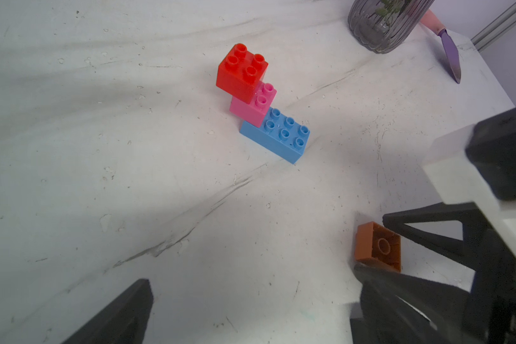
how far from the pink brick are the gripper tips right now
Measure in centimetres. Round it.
I estimate 13 centimeters.
